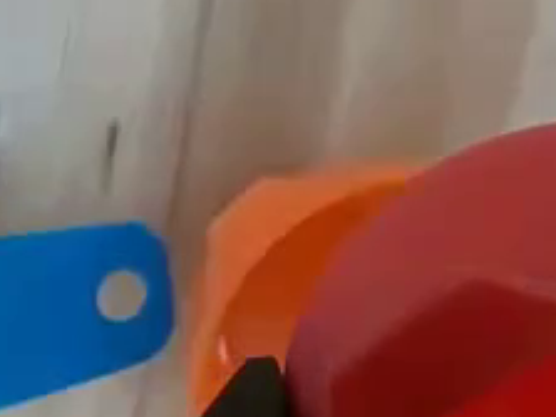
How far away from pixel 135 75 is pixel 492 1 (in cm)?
8.7

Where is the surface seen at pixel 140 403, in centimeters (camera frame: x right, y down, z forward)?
(-3.3, 4.7, 19.0)

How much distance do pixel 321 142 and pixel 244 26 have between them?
3.2 cm

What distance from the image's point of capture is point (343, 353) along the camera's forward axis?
8.9 cm

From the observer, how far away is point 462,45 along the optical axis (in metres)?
0.198

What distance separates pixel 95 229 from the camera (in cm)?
14.9

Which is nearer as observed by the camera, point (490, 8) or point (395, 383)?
point (395, 383)

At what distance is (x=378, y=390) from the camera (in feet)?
0.273

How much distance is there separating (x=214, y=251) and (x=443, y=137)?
0.062m

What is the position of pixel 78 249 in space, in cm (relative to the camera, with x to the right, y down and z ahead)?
(-3.7, 0.8, 14.7)

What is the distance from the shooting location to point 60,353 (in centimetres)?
14.6

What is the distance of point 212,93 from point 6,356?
0.253ft

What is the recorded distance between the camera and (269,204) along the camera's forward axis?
0.594 feet

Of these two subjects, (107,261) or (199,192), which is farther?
(199,192)

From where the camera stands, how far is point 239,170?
189 millimetres

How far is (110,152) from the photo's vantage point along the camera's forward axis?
183 millimetres
